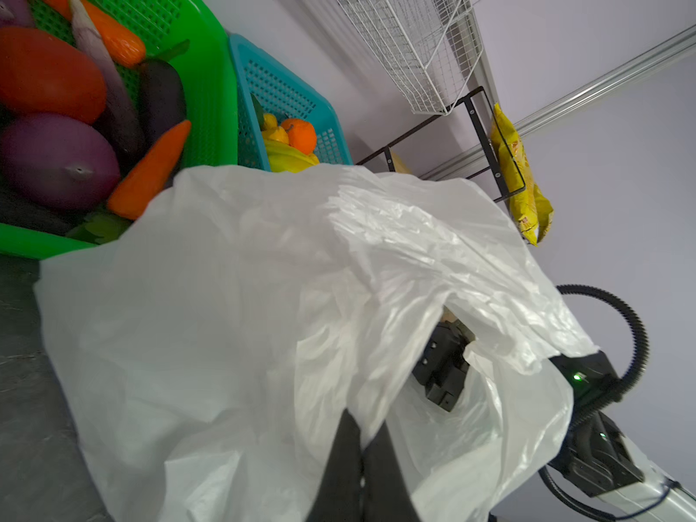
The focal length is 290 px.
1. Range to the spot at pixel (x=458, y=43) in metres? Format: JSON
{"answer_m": 0.526}
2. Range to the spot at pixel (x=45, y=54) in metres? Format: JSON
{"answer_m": 0.242}
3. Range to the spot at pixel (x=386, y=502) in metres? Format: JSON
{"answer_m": 0.059}
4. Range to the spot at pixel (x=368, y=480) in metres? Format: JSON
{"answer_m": 0.067}
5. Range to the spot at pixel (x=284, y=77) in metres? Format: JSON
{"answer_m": 0.505}
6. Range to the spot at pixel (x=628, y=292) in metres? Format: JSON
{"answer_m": 0.661}
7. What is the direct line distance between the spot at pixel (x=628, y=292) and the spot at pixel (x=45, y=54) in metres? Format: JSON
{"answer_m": 1.013}
